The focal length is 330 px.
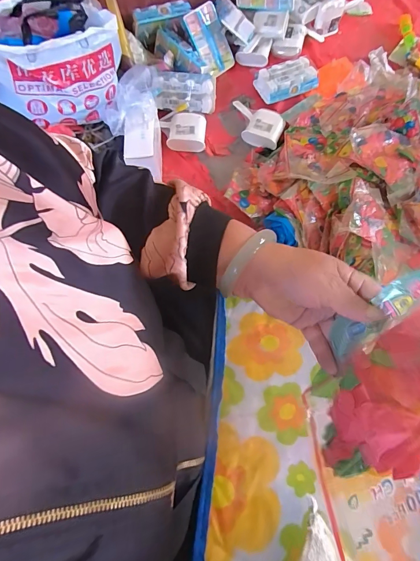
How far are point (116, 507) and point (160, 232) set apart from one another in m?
0.190

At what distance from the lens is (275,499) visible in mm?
324

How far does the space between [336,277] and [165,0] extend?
1067 millimetres

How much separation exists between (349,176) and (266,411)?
2.140 ft

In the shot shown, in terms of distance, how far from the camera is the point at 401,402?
0.234 metres

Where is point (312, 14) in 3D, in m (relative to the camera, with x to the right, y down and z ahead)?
(0.338, -0.875, 0.942)

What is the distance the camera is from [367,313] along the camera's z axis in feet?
0.933

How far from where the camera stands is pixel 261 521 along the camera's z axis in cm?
32.0

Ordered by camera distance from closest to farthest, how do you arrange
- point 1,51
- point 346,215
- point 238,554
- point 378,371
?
point 378,371, point 238,554, point 1,51, point 346,215

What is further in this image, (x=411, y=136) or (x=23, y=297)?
(x=411, y=136)

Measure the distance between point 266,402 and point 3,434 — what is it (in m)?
0.249

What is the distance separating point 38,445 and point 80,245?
0.402 feet

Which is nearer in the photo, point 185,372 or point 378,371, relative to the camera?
point 378,371

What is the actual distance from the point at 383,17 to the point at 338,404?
1482mm

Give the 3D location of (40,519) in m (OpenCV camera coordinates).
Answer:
(-0.076, 0.106, 0.180)

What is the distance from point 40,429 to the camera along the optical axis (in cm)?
18.3

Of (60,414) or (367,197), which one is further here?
(367,197)

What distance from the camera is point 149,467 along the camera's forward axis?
0.219 metres

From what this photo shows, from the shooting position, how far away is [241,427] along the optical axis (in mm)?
358

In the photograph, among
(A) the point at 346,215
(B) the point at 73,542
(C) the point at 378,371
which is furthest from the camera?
(A) the point at 346,215

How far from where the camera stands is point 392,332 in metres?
0.270

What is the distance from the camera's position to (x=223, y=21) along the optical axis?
2.820ft

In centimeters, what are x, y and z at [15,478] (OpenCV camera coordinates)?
(-8.5, 8.5, 17.4)
